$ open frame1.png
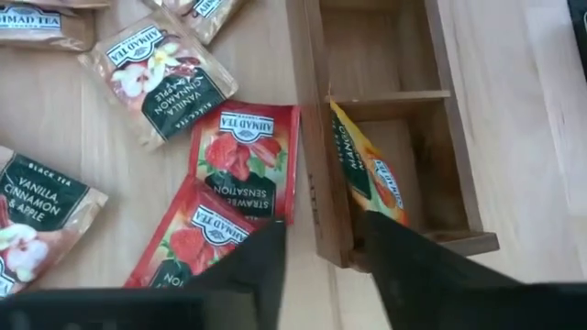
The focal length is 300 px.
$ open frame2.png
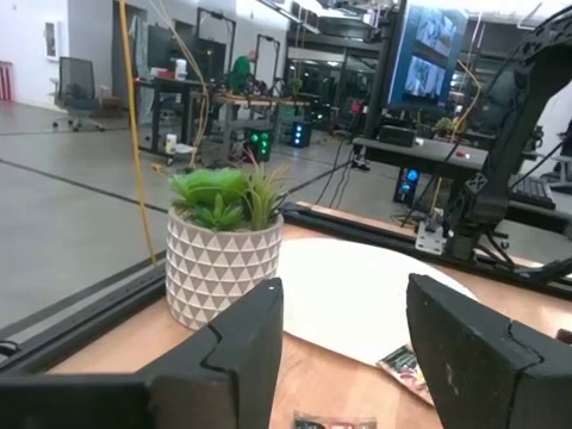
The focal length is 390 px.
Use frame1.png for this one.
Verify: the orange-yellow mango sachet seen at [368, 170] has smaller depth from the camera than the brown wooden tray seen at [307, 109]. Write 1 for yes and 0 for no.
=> 1
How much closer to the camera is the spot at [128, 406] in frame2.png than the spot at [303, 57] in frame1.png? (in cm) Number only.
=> 14
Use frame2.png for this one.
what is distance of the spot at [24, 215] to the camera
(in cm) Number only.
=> 271
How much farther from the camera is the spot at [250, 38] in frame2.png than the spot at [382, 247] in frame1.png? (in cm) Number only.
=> 531
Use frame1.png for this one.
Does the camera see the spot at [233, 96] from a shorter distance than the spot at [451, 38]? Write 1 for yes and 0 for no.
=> 1
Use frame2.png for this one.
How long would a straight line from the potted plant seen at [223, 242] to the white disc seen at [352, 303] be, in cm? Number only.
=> 24
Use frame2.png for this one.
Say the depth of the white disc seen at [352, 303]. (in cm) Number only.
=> 54
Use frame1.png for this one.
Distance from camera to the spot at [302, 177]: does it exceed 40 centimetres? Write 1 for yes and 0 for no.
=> 0
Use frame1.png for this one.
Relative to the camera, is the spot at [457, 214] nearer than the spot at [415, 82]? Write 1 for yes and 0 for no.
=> 1
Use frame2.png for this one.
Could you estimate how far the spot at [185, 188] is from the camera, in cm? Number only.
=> 42
